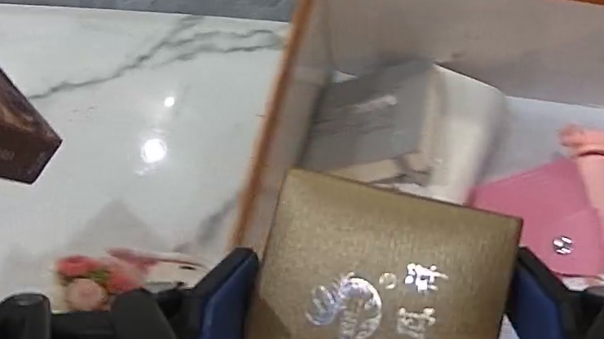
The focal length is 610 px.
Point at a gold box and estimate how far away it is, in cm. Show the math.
Pixel: (376, 308)
Edge pixels: (257, 284), (495, 338)
Size in pixels = sqrt((495 - 257)^2 + (338 - 284)^2) = 244 px
Real size: about 5.0 cm
Distance from the camera = focal length * real size / size in pixels = 610 * 5.0 / 244 = 12.5 cm
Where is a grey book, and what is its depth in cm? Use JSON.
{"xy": [376, 124], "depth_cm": 34.6}
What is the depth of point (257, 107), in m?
0.413
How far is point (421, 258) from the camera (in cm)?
12.2
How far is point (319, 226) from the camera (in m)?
0.126
